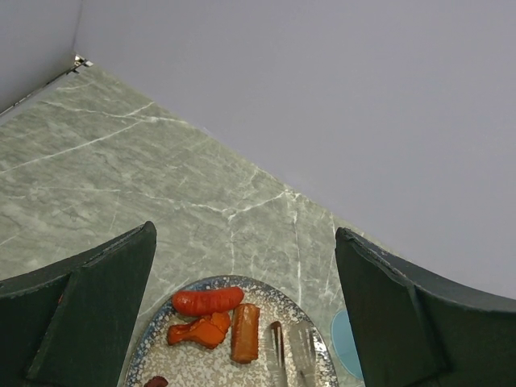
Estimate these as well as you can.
(1) Looking down the gripper's axis, how far ahead of the tips is the red sausage at (190, 302)?
Solution: 4.9 cm
(2) How far to the side of the end effector does the red sausage at (190, 302) lie?
Solution: Left by 6.9 cm
(3) Is the speckled plate at (187, 364) less than 60 cm from where the fingers end? Reply YES or NO.
Solution: YES
